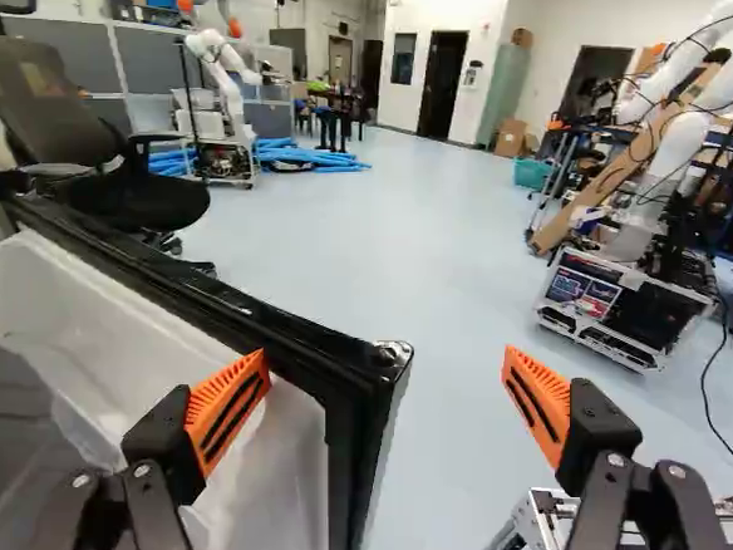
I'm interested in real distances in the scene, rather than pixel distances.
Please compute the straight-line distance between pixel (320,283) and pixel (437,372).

0.79m

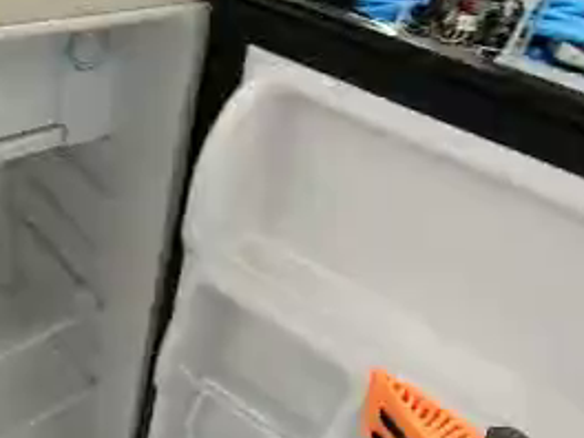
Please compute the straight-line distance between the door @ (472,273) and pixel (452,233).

0.03m

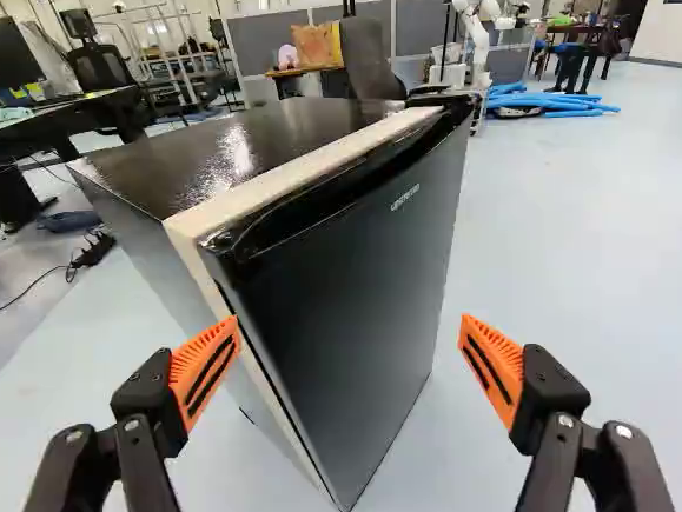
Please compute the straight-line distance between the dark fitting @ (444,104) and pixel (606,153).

2.68m

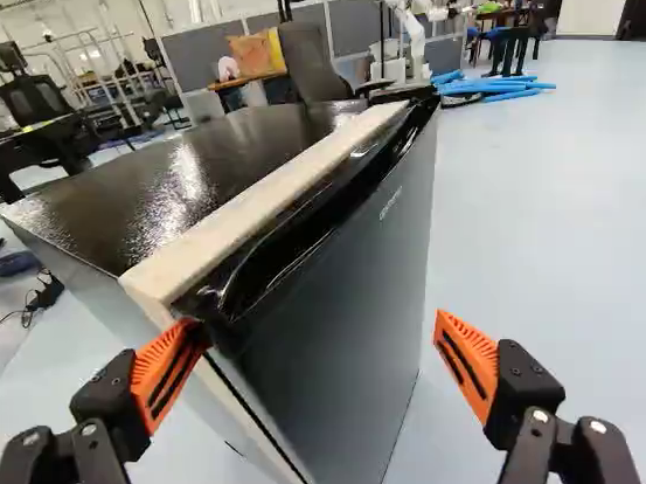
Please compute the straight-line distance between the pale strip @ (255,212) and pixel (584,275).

1.38m

